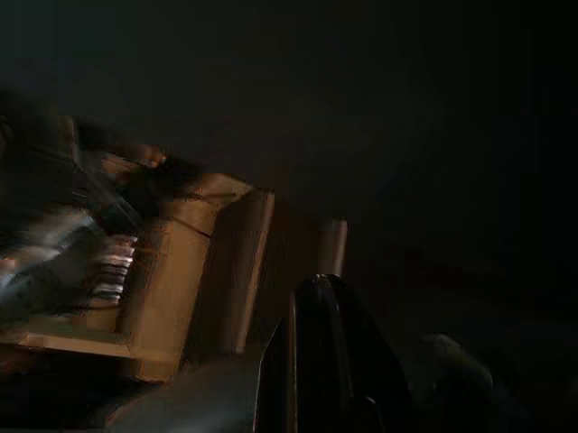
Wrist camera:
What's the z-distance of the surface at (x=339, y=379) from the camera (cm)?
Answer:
7.1 centimeters
